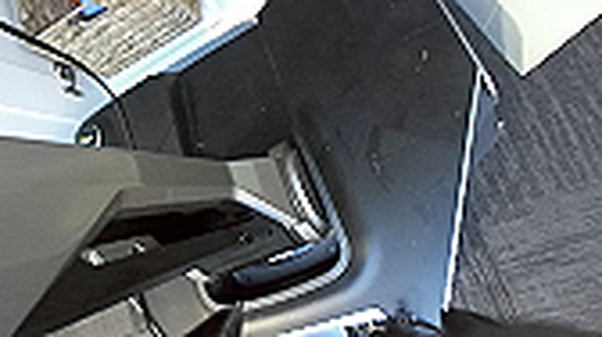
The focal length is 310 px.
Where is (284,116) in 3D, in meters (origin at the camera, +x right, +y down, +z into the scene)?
(-0.012, -0.084, 0.477)

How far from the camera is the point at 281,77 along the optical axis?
0.461m

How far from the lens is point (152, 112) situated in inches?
21.20

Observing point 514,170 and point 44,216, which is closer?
point 44,216

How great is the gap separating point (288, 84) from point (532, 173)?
49.8cm

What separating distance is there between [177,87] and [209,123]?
9.7 centimetres

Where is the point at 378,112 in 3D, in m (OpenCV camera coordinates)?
(0.110, -0.076, 0.404)

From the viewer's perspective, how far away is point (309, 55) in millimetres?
449

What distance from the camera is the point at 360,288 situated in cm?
38.1

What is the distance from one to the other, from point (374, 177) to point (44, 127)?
658 millimetres

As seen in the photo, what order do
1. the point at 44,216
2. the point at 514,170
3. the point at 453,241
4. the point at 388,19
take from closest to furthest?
1. the point at 44,216
2. the point at 453,241
3. the point at 388,19
4. the point at 514,170

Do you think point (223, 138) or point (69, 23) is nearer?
point (223, 138)

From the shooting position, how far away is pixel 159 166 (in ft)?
0.626

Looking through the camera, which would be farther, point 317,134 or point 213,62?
point 213,62

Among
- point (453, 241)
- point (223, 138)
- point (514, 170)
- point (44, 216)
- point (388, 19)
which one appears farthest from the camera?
point (514, 170)

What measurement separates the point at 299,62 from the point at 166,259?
0.355m

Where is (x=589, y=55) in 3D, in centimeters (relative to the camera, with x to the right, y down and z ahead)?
(54.3, -21.2, 56.7)

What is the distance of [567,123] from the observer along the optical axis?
0.574 metres

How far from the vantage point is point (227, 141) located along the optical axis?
0.507 meters

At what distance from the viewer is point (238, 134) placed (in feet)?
1.649

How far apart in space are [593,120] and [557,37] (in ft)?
0.798

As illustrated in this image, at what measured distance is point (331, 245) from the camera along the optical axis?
437 millimetres

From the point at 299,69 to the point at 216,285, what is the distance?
330mm
